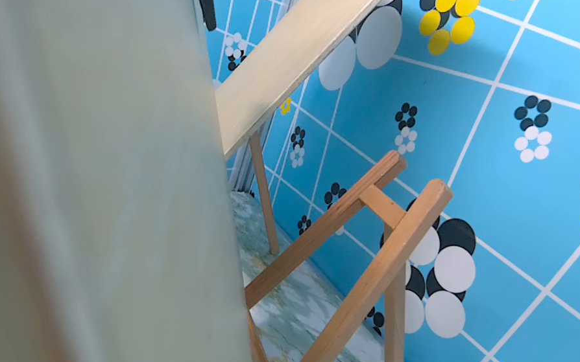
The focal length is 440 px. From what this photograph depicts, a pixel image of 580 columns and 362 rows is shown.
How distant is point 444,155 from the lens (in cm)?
60.5

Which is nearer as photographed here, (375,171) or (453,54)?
(375,171)

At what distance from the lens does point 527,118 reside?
0.535 meters

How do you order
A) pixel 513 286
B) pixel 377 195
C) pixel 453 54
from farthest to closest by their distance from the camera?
pixel 453 54
pixel 513 286
pixel 377 195

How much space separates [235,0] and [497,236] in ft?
1.935

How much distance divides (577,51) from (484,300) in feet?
0.870

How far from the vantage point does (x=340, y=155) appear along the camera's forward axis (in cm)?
73.8

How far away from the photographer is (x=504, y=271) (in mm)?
534

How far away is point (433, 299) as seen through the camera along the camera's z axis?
0.590 meters

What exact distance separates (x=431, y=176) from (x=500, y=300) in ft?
0.531

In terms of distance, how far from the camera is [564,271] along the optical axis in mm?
492

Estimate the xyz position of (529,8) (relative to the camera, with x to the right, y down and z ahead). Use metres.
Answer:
(0.261, -0.179, 0.550)

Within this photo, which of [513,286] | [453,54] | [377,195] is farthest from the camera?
[453,54]

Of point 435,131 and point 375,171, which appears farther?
point 435,131

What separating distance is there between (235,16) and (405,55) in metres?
0.349

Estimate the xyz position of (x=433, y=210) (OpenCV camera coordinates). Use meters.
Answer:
(0.108, 0.023, 0.362)

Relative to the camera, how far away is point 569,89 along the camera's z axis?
20.07 inches

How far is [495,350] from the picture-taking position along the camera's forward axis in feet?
1.733

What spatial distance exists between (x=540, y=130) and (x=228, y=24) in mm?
557

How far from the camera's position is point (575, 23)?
51.4cm

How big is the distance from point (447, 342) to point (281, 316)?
0.206 metres

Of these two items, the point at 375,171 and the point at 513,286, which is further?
the point at 513,286

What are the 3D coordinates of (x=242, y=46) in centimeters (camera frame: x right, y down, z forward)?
(-9.8, -24.9, 87.3)
